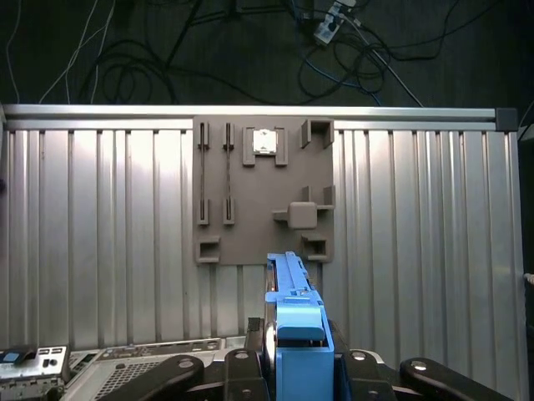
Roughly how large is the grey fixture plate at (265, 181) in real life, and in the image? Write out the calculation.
Real size ~ 21.3 cm
Edges: (264, 116), (264, 262)
Size in pixels = 262 - 116 = 146 px
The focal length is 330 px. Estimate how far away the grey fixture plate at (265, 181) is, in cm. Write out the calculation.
Distance from the camera = focal length * real size / size in pixels = 330 * 21.3 / 146 = 48.1 cm
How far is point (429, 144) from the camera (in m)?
0.518
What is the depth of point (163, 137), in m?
0.482
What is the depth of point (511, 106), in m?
1.417
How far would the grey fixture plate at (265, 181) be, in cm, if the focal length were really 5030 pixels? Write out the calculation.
Distance from the camera = focal length * real size / size in pixels = 5030 * 21.3 / 146 = 733.8 cm
